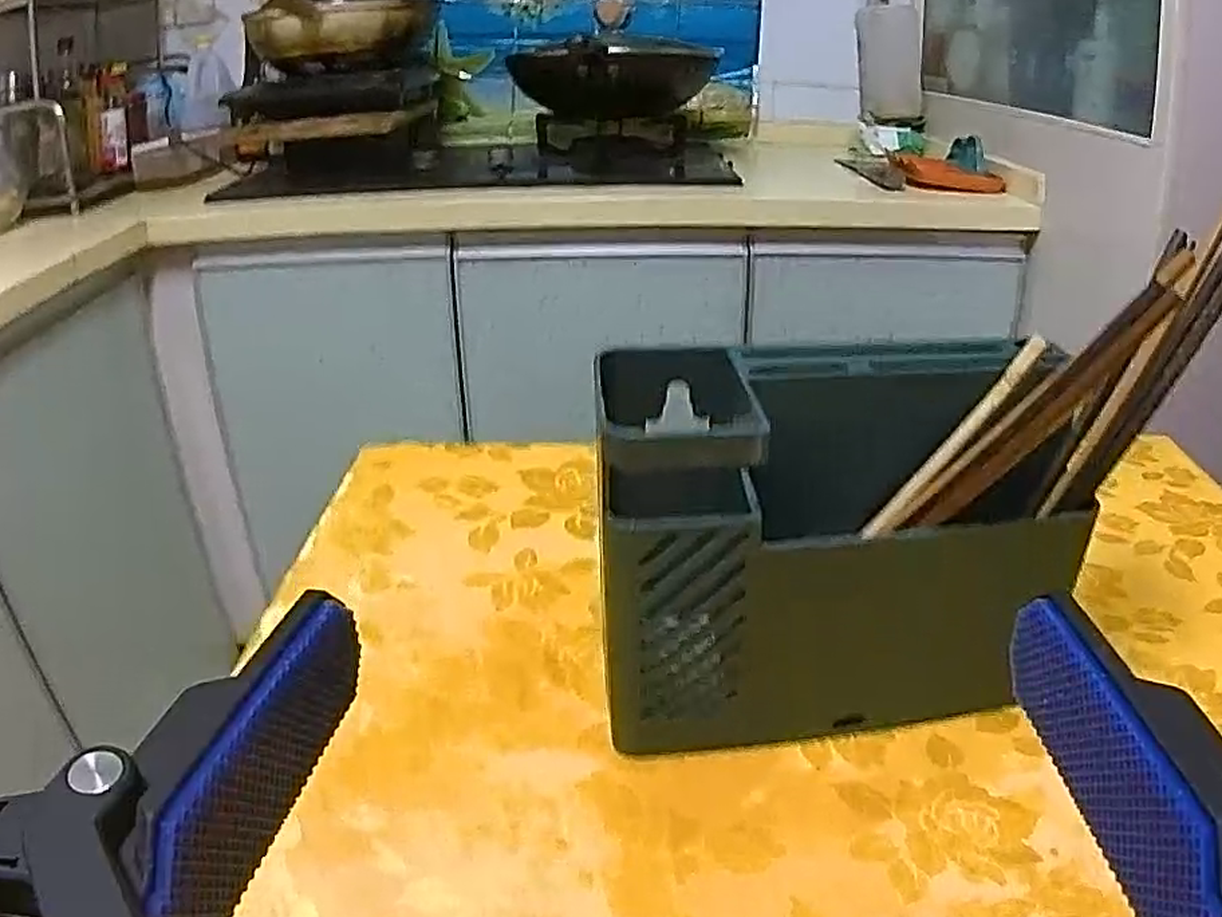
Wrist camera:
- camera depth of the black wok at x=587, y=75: 104.7 cm
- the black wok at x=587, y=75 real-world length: 28.3 cm
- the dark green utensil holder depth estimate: 31.2 cm
